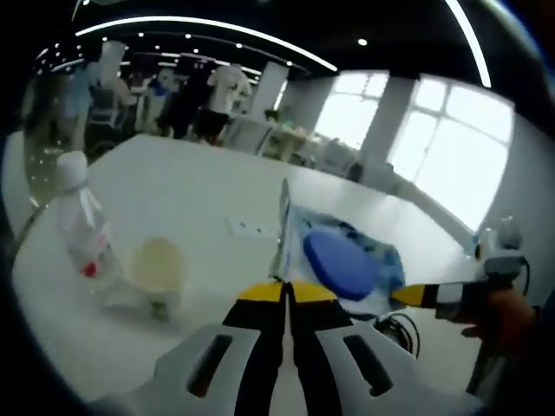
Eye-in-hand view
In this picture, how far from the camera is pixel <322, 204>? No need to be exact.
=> Approximately 63 centimeters.
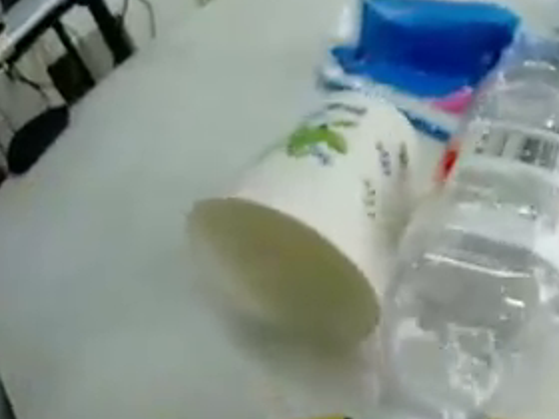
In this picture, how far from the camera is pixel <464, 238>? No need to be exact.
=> Approximately 11 centimeters.
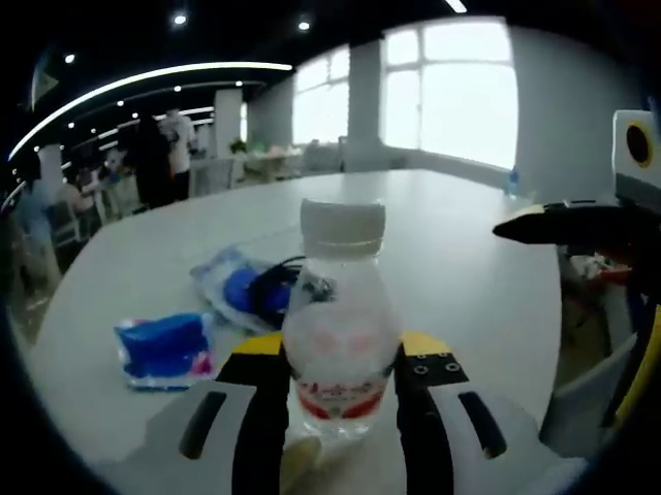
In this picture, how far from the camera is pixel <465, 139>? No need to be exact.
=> Approximately 179 centimeters.
